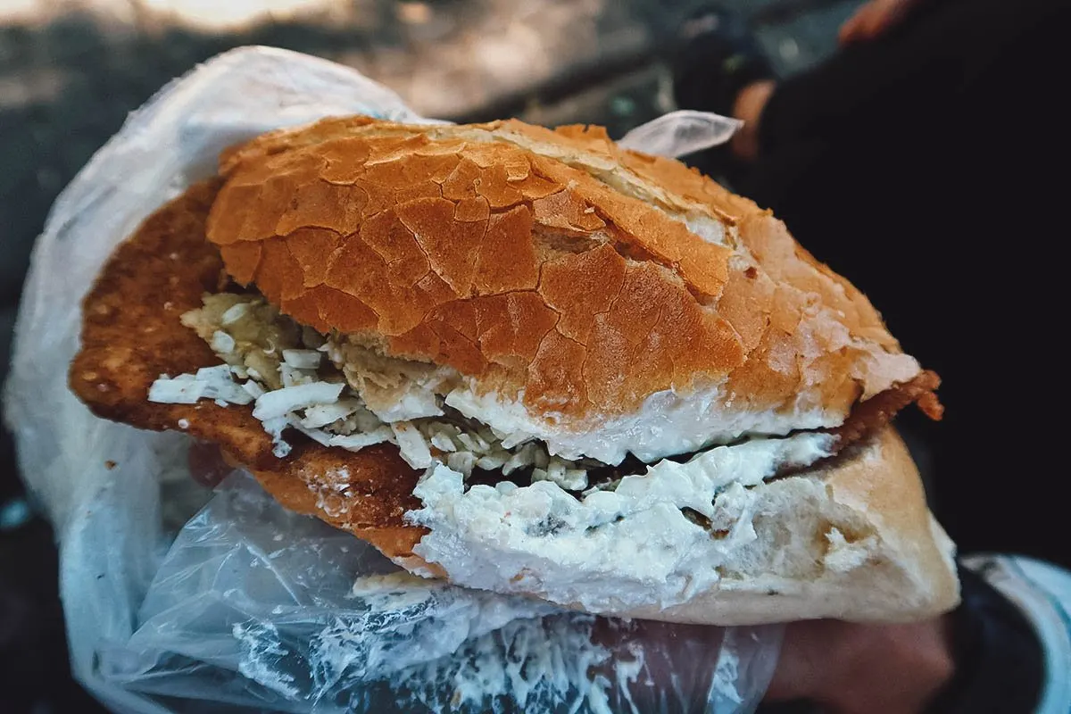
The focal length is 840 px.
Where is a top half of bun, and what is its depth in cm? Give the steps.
Position in the image: (545, 267)
Edges: (224, 192), (920, 369)
Span in the image = √((920 − 224)² + (369 − 192)²) = 718 px
Real span ≈ 14.5 cm
Distance = focal length × real span ÷ span in the image = 840 × 14.5 ÷ 718 = 17.0 cm
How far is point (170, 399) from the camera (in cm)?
17.4
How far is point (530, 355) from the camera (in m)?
0.16
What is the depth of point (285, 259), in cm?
17.3
